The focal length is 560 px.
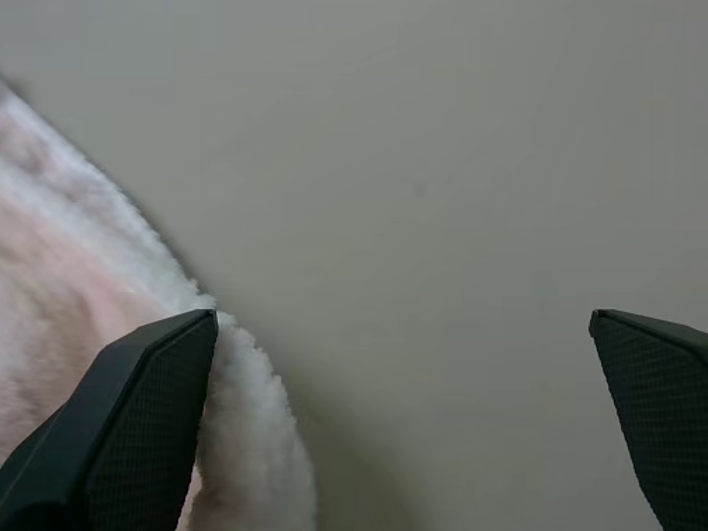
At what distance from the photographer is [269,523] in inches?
3.41

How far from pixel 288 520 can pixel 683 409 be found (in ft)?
0.20

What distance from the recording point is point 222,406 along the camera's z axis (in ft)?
0.31

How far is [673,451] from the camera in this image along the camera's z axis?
0.08 meters

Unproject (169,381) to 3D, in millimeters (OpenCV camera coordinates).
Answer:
(-26, 16, 78)

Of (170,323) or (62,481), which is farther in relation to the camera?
(170,323)

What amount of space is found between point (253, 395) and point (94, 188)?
11.6cm

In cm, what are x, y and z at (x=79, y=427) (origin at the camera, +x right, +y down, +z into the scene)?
(-3.1, 1.8, 6.2)

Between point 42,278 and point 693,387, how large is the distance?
11.1cm

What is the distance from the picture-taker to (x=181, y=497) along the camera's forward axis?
0.08 metres

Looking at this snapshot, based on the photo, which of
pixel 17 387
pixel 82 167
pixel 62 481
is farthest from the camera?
pixel 82 167

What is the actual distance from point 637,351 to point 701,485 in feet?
0.07

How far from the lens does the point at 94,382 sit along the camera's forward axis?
0.226 feet

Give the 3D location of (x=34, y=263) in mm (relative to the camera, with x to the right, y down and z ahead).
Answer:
(-63, 0, 108)

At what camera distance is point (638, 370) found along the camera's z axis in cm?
8.8

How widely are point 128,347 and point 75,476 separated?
0.02 metres

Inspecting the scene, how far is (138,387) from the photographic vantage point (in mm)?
67

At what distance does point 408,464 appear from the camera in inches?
5.06

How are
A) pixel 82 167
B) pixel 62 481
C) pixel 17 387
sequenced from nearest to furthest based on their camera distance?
pixel 62 481 → pixel 17 387 → pixel 82 167

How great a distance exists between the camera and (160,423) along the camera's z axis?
74mm

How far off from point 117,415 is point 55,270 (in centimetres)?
5.7

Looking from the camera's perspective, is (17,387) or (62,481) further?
(17,387)
